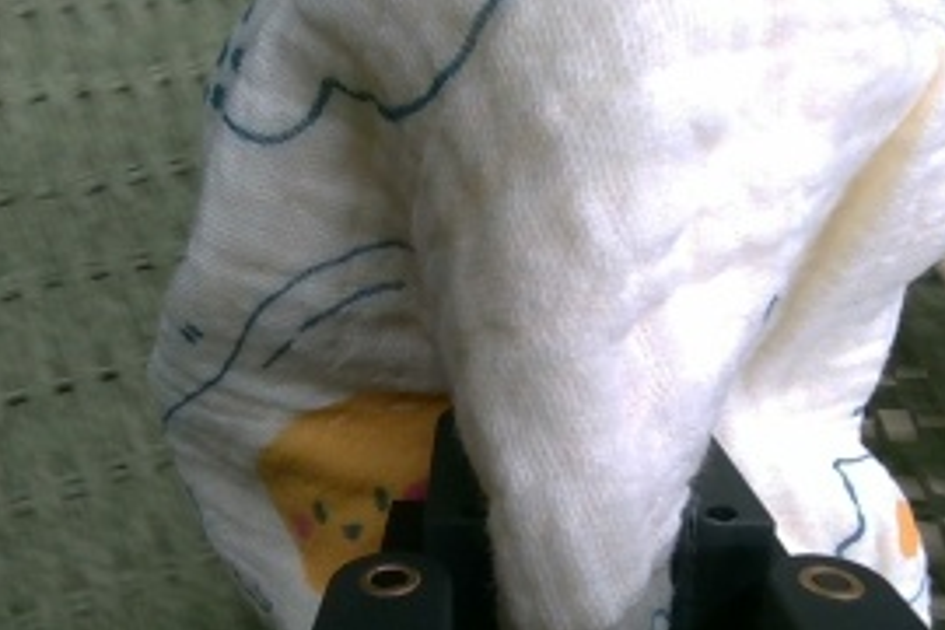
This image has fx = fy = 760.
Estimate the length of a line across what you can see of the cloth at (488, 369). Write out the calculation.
Actual size ≈ 9.6 cm
Endpoints: (161, 321), (857, 423)
Size in the image = sqrt((857 - 161)^2 + (423 - 321)^2) = 703 px
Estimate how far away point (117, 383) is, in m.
0.184
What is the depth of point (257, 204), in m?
0.088
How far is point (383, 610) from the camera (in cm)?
6.8
